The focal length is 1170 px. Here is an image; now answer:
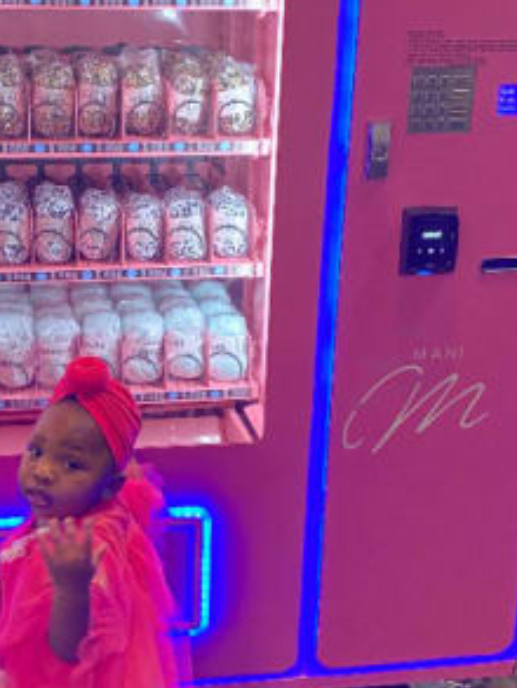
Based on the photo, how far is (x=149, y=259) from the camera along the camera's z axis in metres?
2.50

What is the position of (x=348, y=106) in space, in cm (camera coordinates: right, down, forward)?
(18, -47, 234)

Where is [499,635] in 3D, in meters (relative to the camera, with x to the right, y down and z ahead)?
(0.57, 0.69, 2.85)

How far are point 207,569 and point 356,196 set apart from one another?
2.87 ft

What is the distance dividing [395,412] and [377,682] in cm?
68

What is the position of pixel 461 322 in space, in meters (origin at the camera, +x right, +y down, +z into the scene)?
(0.43, -0.05, 2.57)

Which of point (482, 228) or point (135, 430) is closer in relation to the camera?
point (135, 430)

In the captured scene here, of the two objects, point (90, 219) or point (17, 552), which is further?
point (90, 219)

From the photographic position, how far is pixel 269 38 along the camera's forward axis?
245 cm

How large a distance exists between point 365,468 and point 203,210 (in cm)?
67

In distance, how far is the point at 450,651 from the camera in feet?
9.30

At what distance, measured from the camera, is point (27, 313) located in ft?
8.25

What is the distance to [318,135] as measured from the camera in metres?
2.36

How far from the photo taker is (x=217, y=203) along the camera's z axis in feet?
8.24

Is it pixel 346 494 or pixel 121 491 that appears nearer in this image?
pixel 121 491

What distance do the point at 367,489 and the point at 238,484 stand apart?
298mm

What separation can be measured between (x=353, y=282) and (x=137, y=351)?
0.49 metres

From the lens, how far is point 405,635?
9.12 ft

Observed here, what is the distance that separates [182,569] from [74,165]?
94 cm

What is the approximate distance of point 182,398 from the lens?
2564 millimetres

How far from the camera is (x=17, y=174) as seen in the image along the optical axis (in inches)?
103
